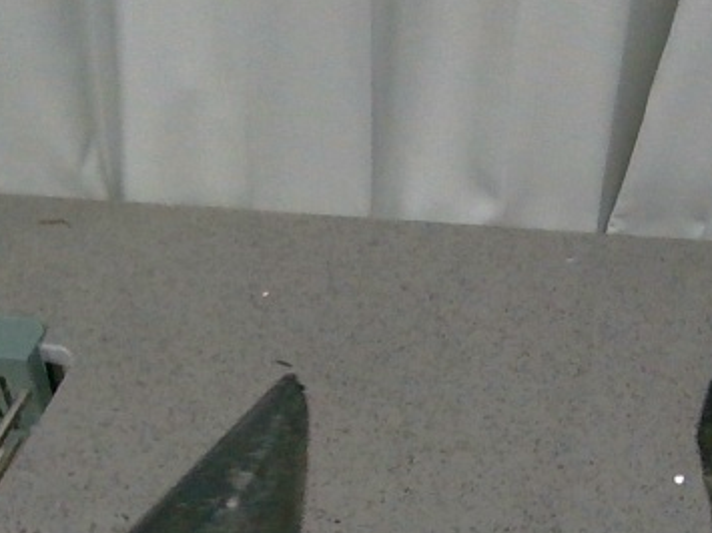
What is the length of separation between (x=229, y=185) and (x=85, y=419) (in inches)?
9.57

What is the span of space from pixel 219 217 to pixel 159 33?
15.0 cm

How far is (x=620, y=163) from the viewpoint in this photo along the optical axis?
2.029 ft

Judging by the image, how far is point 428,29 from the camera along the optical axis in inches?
22.47

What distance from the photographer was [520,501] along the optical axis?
0.425 m

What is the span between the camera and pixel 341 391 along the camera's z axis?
0.494 meters

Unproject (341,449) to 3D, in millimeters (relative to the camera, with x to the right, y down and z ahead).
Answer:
(-7, 103, 454)

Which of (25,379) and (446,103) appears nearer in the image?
(25,379)

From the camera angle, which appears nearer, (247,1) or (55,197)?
(247,1)

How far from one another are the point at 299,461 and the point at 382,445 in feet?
1.210

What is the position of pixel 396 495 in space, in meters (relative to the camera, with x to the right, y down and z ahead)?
(0.022, 0.122, 0.428)

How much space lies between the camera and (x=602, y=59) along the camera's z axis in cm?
55.6

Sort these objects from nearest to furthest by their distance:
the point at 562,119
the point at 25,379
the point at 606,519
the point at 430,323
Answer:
the point at 606,519 < the point at 25,379 < the point at 430,323 < the point at 562,119

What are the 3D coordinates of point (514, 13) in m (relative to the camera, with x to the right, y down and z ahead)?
(0.112, -0.178, 0.553)

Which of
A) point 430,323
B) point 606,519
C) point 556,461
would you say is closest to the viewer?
point 606,519

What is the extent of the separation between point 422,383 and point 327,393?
0.059 m

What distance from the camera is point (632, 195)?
2.042 ft

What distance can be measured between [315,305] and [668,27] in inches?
12.64

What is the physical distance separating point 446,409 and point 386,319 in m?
0.093

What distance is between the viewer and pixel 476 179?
24.92 inches

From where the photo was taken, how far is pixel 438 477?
17.25 inches

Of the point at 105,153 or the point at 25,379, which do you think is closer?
the point at 25,379

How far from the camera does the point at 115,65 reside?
2.022ft
